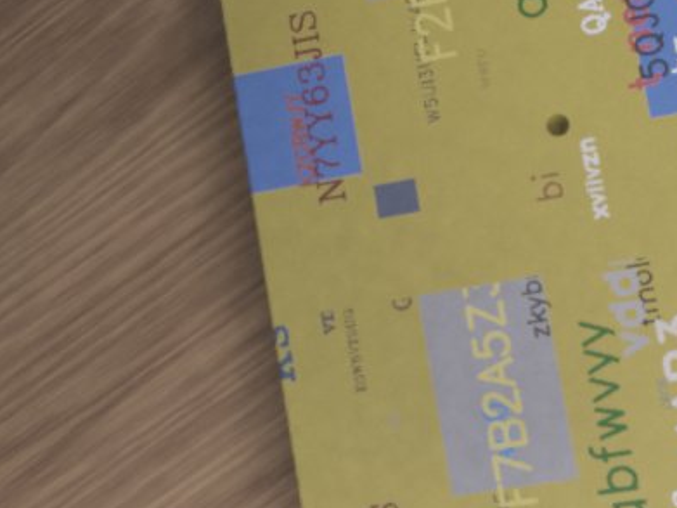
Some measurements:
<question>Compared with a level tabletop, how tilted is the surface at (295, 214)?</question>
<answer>0 deg</answer>
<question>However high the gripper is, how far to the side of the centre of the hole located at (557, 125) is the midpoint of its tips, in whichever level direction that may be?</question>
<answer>9.5 cm</answer>
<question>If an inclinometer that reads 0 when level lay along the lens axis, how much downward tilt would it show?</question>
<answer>81 deg</answer>
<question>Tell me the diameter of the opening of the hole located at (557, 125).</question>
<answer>0.4 cm</answer>
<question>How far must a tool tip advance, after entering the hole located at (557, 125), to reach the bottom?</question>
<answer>0.5 cm</answer>
